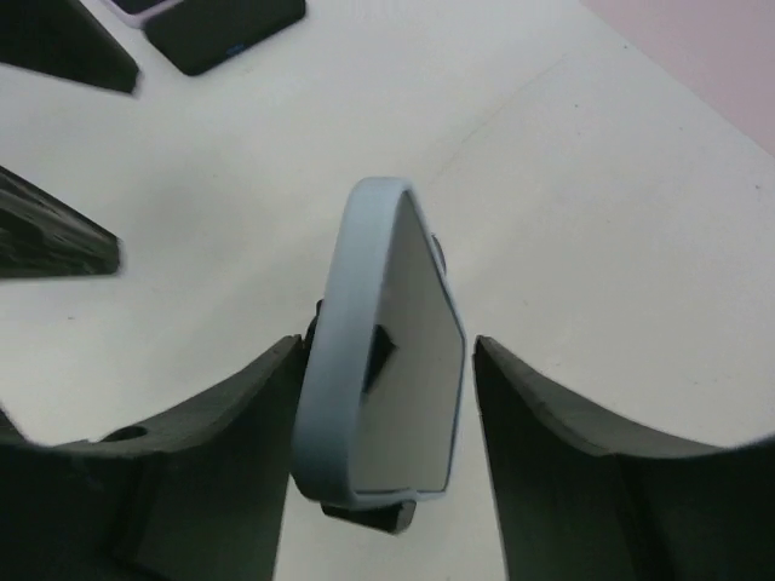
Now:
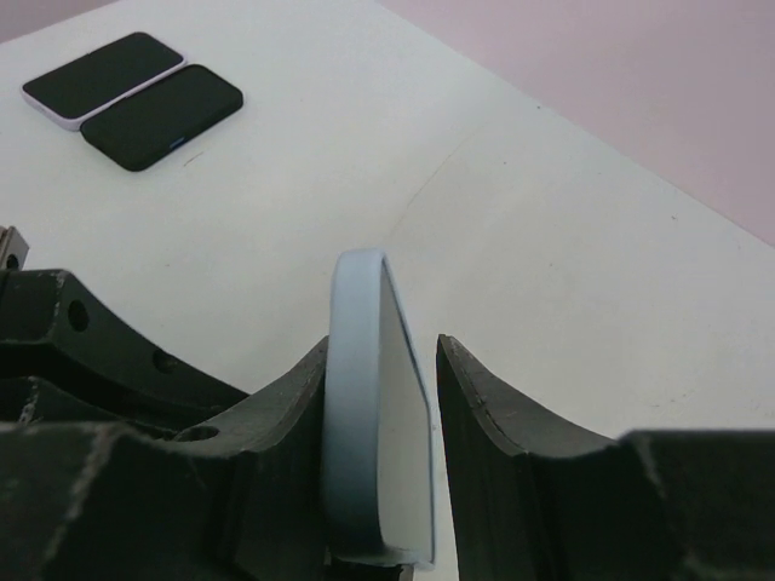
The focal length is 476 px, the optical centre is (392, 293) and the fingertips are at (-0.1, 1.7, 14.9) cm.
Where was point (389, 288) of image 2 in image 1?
[415, 223]
